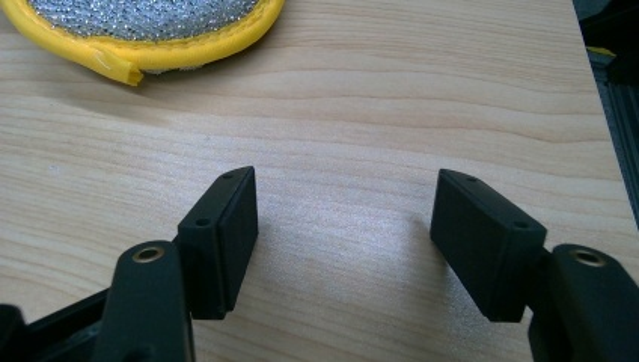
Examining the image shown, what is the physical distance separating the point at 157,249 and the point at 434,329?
8.1 centimetres

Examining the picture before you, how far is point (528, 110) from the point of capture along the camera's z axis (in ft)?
0.459

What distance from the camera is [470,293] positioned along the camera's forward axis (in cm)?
7.7

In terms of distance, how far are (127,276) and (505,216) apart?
7.5 centimetres

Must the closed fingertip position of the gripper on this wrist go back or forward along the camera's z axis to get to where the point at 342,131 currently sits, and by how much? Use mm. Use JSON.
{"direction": "forward", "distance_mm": 20}

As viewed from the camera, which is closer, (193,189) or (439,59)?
(193,189)

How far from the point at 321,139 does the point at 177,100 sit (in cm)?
6.4

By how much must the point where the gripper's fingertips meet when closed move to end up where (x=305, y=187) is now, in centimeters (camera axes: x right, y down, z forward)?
(-1.4, -0.4, 0.8)

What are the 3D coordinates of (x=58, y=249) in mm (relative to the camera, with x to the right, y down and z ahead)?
(-86, 23, 107)

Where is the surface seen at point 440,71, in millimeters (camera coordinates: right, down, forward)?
(56, -50, 150)

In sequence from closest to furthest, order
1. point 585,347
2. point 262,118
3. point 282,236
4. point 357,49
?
point 585,347, point 282,236, point 262,118, point 357,49

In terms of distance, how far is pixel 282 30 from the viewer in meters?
0.160

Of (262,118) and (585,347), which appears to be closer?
(585,347)

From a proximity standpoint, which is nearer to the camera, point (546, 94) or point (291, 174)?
point (291, 174)

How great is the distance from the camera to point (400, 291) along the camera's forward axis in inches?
4.07

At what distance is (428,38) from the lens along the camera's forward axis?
0.527ft

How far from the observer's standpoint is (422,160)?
127 mm

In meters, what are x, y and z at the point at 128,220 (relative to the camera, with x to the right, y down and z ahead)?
(-0.066, 0.014, 0.113)

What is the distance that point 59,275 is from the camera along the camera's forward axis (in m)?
0.103

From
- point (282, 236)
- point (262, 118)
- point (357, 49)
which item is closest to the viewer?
point (282, 236)

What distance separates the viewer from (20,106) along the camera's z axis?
0.135m

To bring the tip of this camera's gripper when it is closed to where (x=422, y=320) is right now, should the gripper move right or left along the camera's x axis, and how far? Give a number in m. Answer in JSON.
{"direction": "right", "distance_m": 0.023}

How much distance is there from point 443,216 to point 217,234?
5.9cm

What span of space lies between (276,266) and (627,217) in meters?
0.126

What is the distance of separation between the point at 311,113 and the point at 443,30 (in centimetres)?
8.6

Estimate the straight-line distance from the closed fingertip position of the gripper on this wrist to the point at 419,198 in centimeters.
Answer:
2.9

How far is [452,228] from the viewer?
0.085 metres
